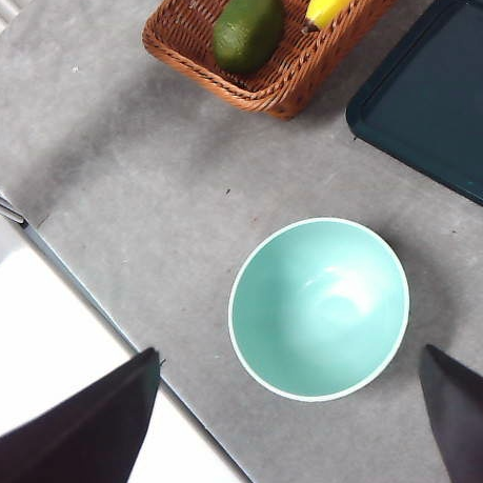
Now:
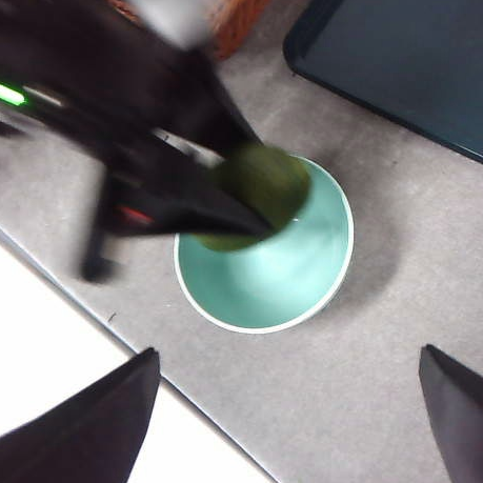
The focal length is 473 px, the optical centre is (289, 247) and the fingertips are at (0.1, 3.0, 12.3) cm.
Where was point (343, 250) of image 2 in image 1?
[397, 321]
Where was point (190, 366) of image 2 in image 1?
[234, 422]
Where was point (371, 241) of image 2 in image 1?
[425, 311]
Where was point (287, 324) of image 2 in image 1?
[335, 395]
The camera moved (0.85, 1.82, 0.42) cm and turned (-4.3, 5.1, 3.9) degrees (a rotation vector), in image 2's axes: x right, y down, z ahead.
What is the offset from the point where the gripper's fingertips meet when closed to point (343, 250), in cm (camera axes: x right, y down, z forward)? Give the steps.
Same point in image 1: (397, 321)
Lens distortion: small
Without the rotation = (397, 321) rotated by (4.3, -5.1, -3.9) degrees = (356, 278)
Parallax in y = 278 - 250 = 28 px
Pixels from centre = 278 - 247 = 31 px
Depth = (focal length * move down - pixels from centre * move ahead) / parallax = (473 * 1.82 - 31 * 0.42) / 28 = (860.86 - 13.02) / 28 = 847.84 / 28 = 30.3 cm
Right of the camera = (x - centre x) * depth / focal length = (343 - 289) * 30.3 / 473 = 3.5 cm
Down from the camera = (y - centre y) * depth / focal length = (250 - 247) * 30.3 / 473 = 0.2 cm
Offset = (right, down, depth) - fingertips = (3.5, 0.2, 30.3) - (0.1, 3.0, 12.3) = (3.4, -2.8, 18.0) cm
Between the fingers? no
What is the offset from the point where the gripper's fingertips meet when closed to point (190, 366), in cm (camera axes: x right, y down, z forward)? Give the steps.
Same point in image 1: (234, 422)
Lens distortion: small
Without the rotation = (234, 422) rotated by (4.3, -5.1, -3.9) degrees = (203, 389)
Parallax in y = 389 - 366 = 23 px
Pixels from centre = 389 - 247 = 142 px
Depth = (focal length * move down - pixels from centre * move ahead) / parallax = (473 * 1.82 - 142 * 0.42) / 23 = (860.86 - 59.64) / 23 = 801.22 / 23 = 34.8 cm
Right of the camera = (x - centre x) * depth / focal length = (190 - 289) * 34.8 / 473 = -7.3 cm
Down from the camera = (y - centre y) * depth / focal length = (366 - 247) * 34.8 / 473 = 8.8 cm
Offset = (right, down, depth) - fingertips = (-7.3, 8.8, 34.8) - (0.1, 3.0, 12.3) = (-7.4, 5.8, 22.5) cm
Between the fingers? no
